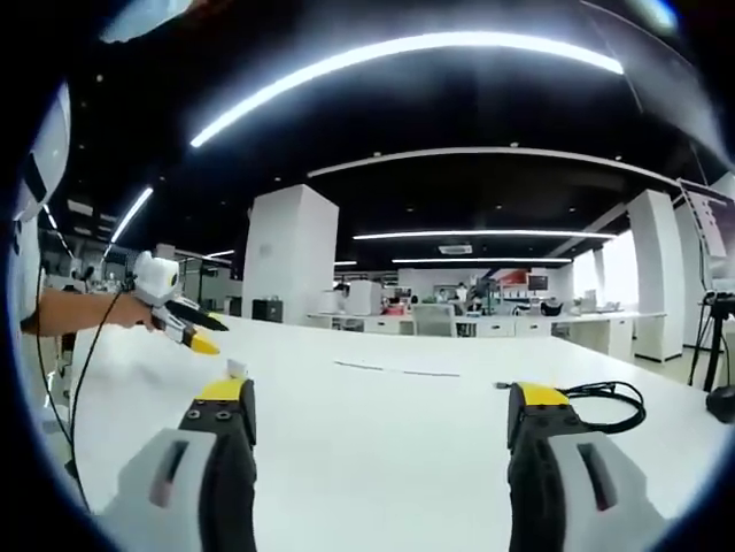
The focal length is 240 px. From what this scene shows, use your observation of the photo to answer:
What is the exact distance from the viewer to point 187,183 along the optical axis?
2813 mm

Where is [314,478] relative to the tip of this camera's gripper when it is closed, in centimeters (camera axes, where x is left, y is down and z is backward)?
(6.6, 10.6, -1.5)

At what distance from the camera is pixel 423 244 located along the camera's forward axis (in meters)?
5.143

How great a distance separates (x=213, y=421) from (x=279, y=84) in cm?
226.9

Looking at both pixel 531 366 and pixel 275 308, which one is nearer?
pixel 531 366

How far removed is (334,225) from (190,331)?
12.936 feet

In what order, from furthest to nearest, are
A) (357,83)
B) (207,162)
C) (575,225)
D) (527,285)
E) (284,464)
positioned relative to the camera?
1. (527,285)
2. (575,225)
3. (207,162)
4. (357,83)
5. (284,464)

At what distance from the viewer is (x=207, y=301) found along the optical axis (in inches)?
193.72

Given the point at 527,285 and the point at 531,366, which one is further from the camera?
the point at 527,285

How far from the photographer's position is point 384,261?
5394 mm

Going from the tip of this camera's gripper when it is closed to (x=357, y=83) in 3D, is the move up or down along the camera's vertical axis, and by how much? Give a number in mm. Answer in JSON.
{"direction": "up", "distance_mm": 1847}

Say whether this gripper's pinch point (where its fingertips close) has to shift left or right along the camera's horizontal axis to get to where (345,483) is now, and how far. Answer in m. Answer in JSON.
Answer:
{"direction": "left", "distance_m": 0.040}

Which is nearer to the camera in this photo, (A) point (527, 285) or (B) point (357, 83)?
(B) point (357, 83)

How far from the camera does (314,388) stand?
1.233 ft

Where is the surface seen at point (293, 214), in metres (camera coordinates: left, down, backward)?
(1.255, -0.947, -3.221)

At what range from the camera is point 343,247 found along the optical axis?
542.5 cm

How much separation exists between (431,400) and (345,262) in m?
5.278

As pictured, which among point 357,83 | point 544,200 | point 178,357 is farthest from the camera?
point 544,200

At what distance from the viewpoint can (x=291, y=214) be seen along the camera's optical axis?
127.36 inches

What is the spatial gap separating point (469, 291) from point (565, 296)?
8.521 ft

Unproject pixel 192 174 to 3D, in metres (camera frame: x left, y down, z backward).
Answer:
(2.912, -1.643, -2.620)

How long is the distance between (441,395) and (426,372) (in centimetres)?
15.0

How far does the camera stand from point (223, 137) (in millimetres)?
2084

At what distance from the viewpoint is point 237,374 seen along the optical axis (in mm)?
356

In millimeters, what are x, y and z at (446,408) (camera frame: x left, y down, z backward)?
(-92, 182, -303)

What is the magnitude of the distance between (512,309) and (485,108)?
182.63 inches

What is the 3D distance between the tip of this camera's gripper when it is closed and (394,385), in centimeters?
31.8
